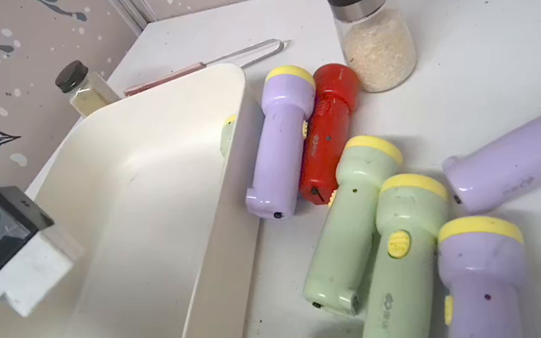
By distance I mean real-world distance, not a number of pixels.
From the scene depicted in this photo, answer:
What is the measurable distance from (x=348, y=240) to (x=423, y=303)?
62 mm

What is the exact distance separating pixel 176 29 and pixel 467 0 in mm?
474

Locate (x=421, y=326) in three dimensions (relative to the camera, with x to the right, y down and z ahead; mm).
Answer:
(85, 83, 236)

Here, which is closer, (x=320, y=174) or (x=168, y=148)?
(x=320, y=174)

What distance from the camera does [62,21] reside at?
0.733 meters

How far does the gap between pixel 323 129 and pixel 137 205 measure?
0.796 ft

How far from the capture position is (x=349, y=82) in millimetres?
383

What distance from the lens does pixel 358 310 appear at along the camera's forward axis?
28.9cm

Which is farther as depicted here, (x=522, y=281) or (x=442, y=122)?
(x=442, y=122)

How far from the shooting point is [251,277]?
0.335 metres

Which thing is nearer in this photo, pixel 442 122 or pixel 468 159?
pixel 468 159

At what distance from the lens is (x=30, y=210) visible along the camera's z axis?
176 mm

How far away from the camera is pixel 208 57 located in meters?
0.606

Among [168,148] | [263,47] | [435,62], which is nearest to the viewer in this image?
[435,62]

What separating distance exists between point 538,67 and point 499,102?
0.042 m

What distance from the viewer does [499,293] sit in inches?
8.70

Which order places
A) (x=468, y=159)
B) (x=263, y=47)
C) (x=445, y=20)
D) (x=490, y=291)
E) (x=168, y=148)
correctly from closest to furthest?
(x=490, y=291) → (x=468, y=159) → (x=445, y=20) → (x=168, y=148) → (x=263, y=47)

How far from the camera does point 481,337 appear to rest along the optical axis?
0.214m

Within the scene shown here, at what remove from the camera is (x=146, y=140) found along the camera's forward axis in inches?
19.73

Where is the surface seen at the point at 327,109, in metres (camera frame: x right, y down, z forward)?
(0.049, -0.048, 0.366)

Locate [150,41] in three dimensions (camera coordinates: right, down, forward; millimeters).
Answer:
(-215, -213, 745)

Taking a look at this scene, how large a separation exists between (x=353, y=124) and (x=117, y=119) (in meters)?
0.276

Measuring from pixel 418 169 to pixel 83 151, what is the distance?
38.3 cm
